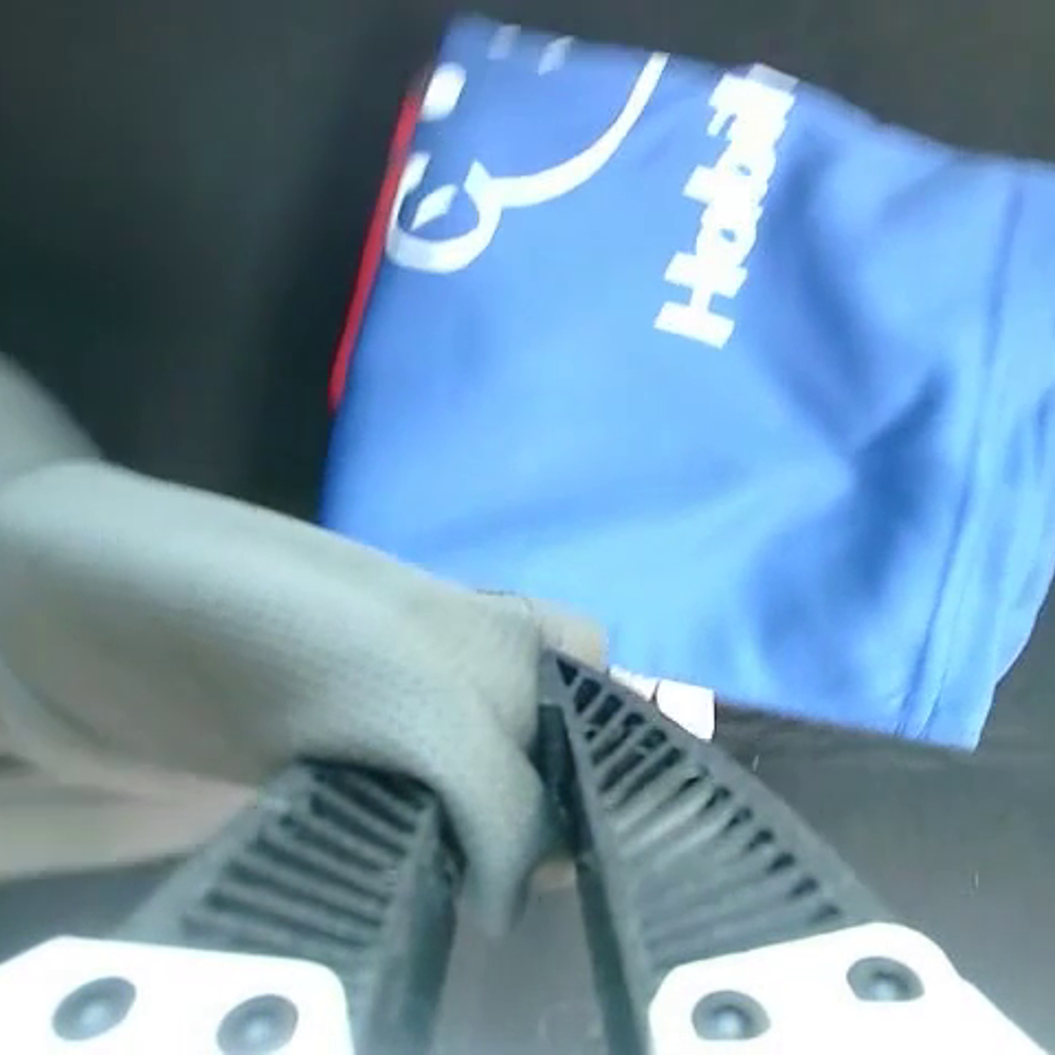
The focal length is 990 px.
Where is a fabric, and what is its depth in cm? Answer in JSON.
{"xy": [702, 374], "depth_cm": 24.8}
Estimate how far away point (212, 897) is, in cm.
8.6
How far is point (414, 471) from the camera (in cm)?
23.0
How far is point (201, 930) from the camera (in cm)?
8.2
